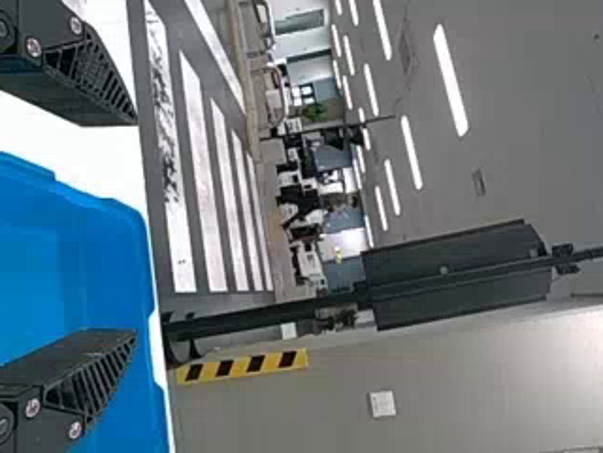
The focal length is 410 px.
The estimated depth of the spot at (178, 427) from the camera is 2.35 m.
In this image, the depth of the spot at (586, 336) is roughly 2.25 m.
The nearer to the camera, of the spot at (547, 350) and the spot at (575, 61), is the spot at (547, 350).
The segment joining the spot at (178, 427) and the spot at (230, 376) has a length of 0.42 m.
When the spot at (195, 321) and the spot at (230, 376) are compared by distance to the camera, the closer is the spot at (195, 321).
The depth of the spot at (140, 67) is 2.72 m.
